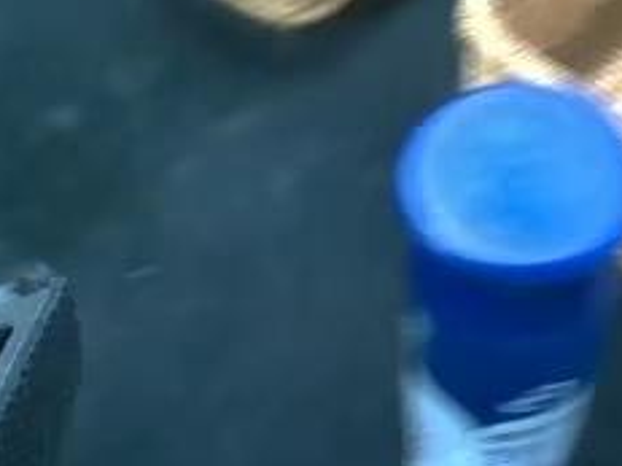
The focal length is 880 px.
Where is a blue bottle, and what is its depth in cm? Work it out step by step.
Pixel: (518, 168)
Edge pixels: (410, 305), (615, 305)
Span in pixels = 615 − 410 = 205 px
True span ≈ 4.4 cm
Distance = focal length × true span / span in pixels = 880 × 4.4 / 205 = 18.9 cm
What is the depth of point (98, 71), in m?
0.438
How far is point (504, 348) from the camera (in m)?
0.191
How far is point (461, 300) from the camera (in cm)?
17.9
